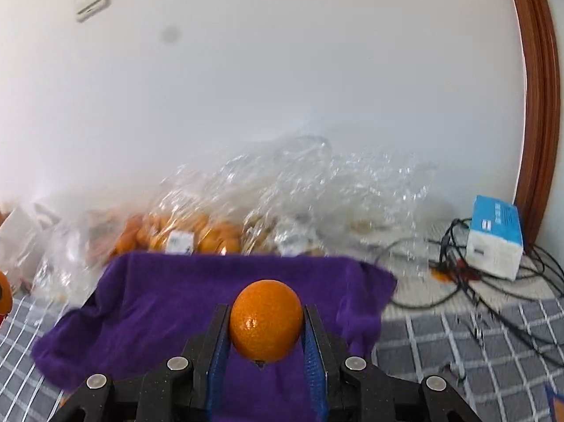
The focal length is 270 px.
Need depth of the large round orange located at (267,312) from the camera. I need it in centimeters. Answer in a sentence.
The large round orange located at (267,312) is at a depth of 10.4 centimeters.

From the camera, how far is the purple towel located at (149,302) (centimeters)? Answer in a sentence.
The distance from the camera to the purple towel located at (149,302) is 32.9 centimeters.

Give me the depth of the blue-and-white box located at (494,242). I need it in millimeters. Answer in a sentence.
The estimated depth of the blue-and-white box located at (494,242) from the camera is 264 millimeters.

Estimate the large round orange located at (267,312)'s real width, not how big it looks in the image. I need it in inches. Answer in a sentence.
The span of the large round orange located at (267,312) from edge to edge is 1.2 inches.

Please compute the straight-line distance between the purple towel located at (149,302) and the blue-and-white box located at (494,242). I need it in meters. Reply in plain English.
Straight-line distance, the purple towel located at (149,302) to the blue-and-white box located at (494,242): 0.466 meters.

